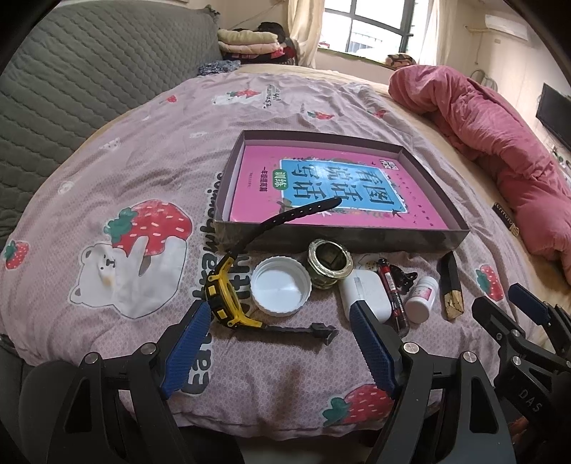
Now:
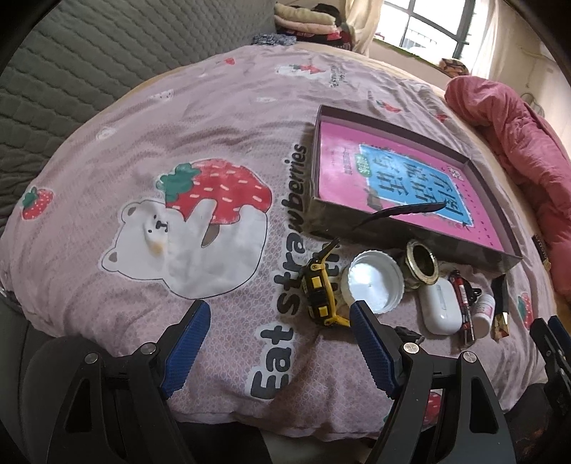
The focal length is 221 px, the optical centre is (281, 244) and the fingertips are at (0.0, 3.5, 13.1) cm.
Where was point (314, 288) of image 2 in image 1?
[210, 296]
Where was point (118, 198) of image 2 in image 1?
[78, 245]
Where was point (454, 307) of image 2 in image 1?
[379, 295]
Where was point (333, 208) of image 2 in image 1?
[231, 227]
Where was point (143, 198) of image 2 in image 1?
[95, 242]
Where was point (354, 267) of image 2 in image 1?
[261, 274]
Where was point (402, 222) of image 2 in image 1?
[303, 225]
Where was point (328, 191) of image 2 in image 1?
[239, 211]
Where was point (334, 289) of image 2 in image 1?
[245, 296]
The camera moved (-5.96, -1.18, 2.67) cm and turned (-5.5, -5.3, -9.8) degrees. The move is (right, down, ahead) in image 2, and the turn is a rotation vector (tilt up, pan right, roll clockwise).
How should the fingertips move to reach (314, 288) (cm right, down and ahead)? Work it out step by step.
Match in image 1: (210, 296)
Lens distortion: small
Without the rotation = (210, 296) rotated by (5.5, 5.3, 9.8) degrees = (227, 263)
Parallax in x = 227 − 314 = -87 px
Pixels from centre = 227 − 281 = -54 px
Depth = (focal length × move right − pixels from centre × move ahead) / parallax = (221 × (-5.96) − (-54) × 2.67) / (-87) = (-1317.16 − (-144.18)) / (-87) = -1172.98 / (-87) = 13.5 cm
Right of the camera = (x − centre x) × depth / focal length = (314 − 281) × 13.5 / 221 = 2.0 cm
Down from the camera = (y − centre y) × depth / focal length = (288 − 244) × 13.5 / 221 = 2.7 cm
Offset = (right, down, depth) − fingertips = (2.0, 2.7, 13.5) − (0.0, 3.5, 13.1) = (2.0, -0.8, 0.4) cm
Between the fingers? maybe
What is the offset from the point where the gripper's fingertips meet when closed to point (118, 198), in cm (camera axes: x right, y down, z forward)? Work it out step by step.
Match in image 1: (78, 245)
Lens distortion: too large to triangulate
Depth ≈ 17.2 cm
Right of the camera ≈ -16.2 cm
Down from the camera ≈ -4.5 cm
Offset = (right, down, depth) − fingertips = (-16.2, -4.5, 17.2) − (0.0, 3.5, 13.1) = (-16.2, -8.0, 4.1) cm
Between the fingers? no
